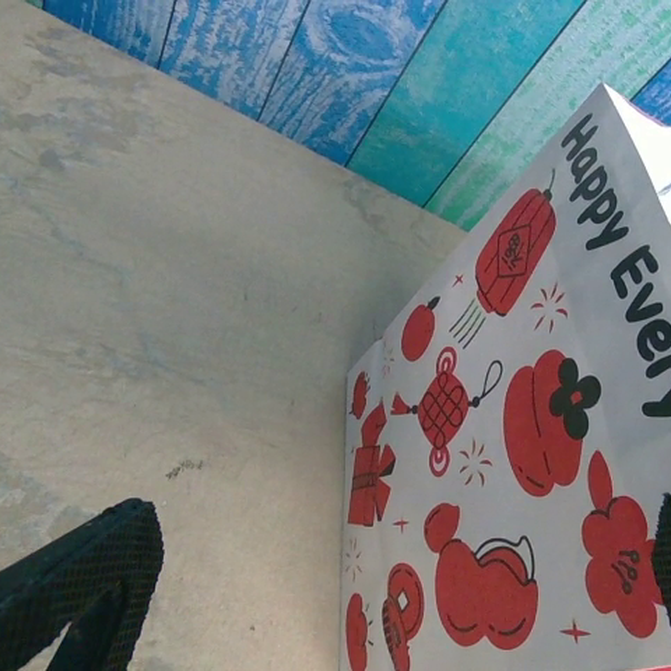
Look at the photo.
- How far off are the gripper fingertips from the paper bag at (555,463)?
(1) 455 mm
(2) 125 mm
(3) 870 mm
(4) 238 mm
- 2
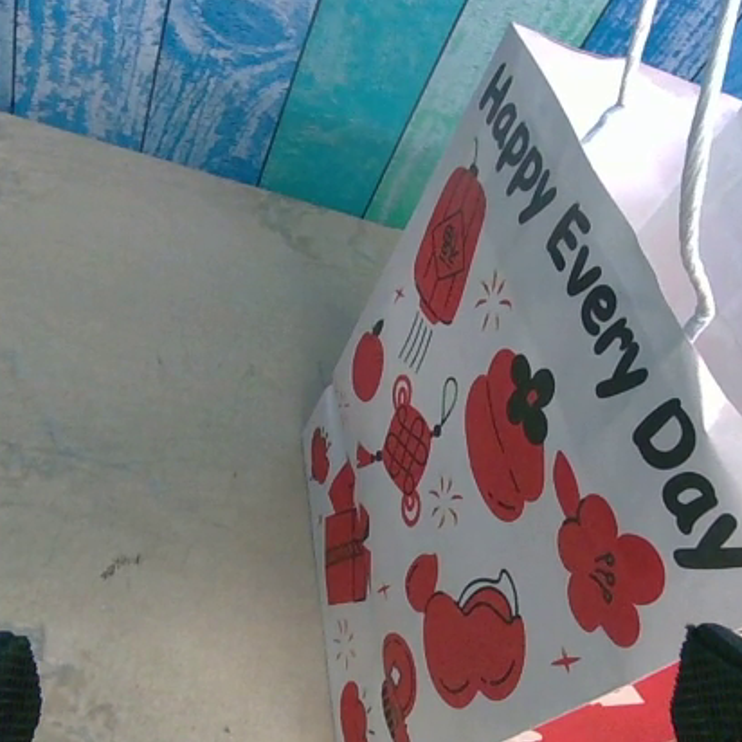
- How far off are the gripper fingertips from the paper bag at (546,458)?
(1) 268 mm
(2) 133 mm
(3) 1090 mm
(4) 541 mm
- 2
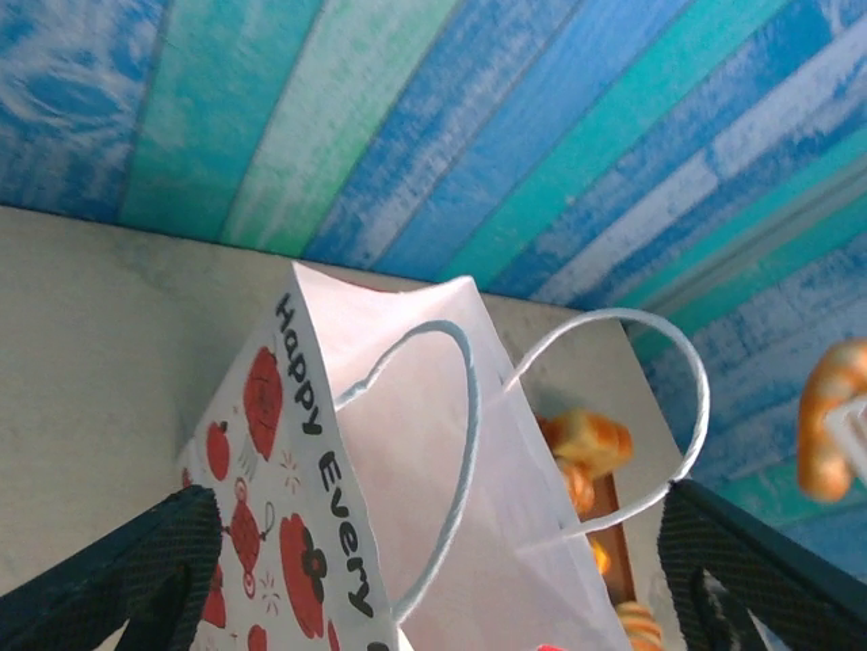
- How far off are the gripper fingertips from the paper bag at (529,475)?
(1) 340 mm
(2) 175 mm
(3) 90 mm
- 2
